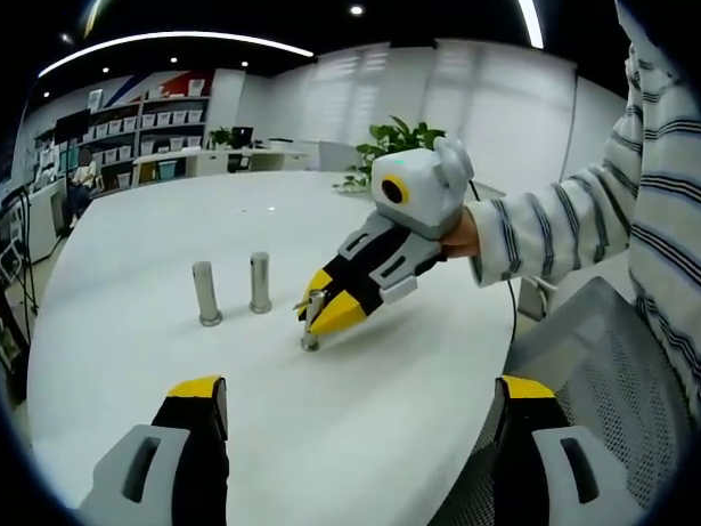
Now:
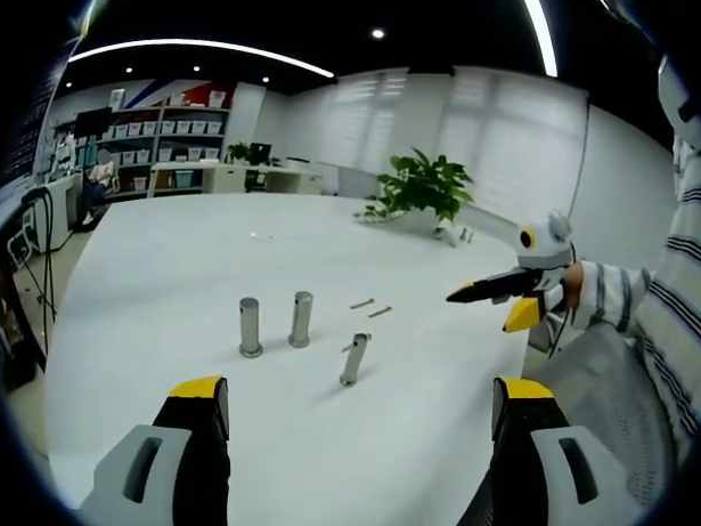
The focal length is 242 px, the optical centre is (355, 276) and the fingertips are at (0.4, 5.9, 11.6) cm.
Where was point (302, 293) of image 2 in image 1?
[258, 254]
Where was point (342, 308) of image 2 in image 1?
[310, 271]
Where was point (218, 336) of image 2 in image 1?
[181, 307]
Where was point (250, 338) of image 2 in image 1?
[207, 305]
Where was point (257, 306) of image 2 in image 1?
[209, 270]
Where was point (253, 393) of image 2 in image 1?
[215, 362]
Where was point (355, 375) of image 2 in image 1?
[317, 339]
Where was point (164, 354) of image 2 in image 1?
[131, 330]
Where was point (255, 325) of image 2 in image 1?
[210, 290]
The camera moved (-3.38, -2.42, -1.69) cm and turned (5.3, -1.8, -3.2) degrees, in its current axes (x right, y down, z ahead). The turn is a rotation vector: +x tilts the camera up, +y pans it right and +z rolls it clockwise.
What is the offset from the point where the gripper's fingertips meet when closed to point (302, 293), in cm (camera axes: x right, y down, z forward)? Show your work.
Match in image 1: (258, 254)
Lens distortion: too large to triangulate
Depth ≈ 25.4 cm
Right of the camera ≈ -5.7 cm
Down from the camera ≈ 1.9 cm
Offset = (right, down, depth) - fingertips = (-5.7, 1.9, 25.4) - (0.4, 5.9, 11.6) = (-6.1, -4.0, 13.8) cm
Between the fingers? no
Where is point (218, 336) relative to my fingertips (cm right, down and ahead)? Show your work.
Match in image 1: (181, 307)
Lens distortion: too large to triangulate
Depth ≈ 24.3 cm
Right of the camera ≈ -16.0 cm
Down from the camera ≈ 7.0 cm
Offset = (right, down, depth) - fingertips = (-16.0, 7.0, 24.3) - (0.4, 5.9, 11.6) = (-16.4, 1.1, 12.7) cm
Between the fingers? no
